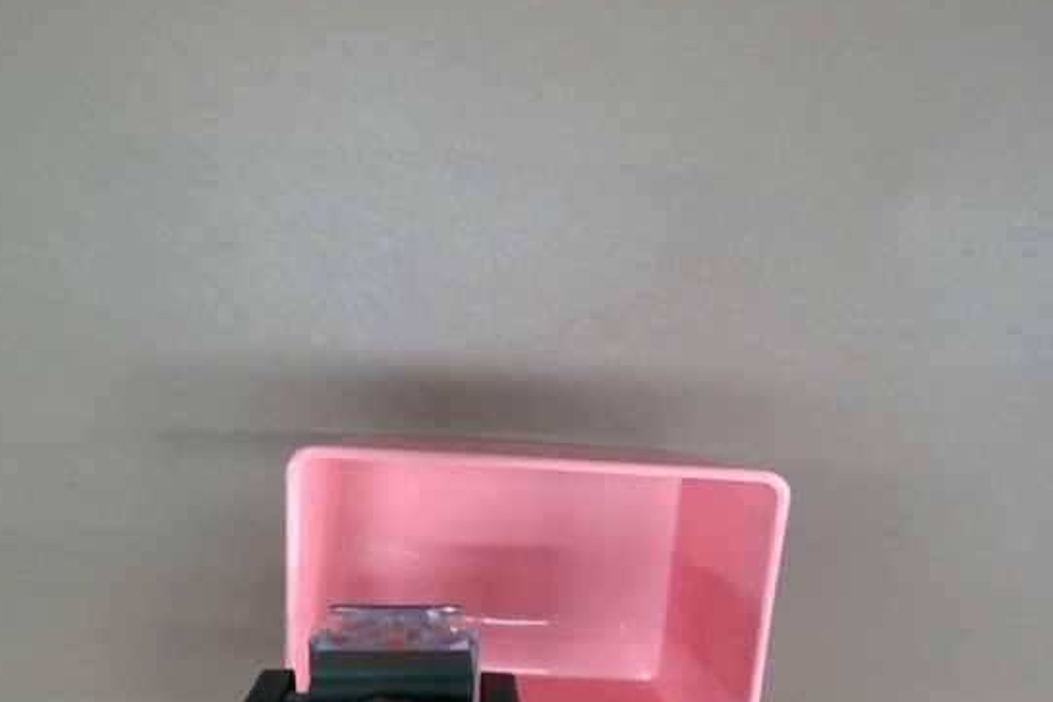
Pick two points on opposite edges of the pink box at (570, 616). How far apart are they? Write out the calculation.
Real size ~ 14.9 cm
Edge pixels: (288, 576), (766, 644)
Size in pixels = sqrt((766 - 288)**2 + (644 - 576)**2) = 483 px
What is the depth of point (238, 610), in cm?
29.5
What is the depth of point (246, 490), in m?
0.287
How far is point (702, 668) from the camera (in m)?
0.268
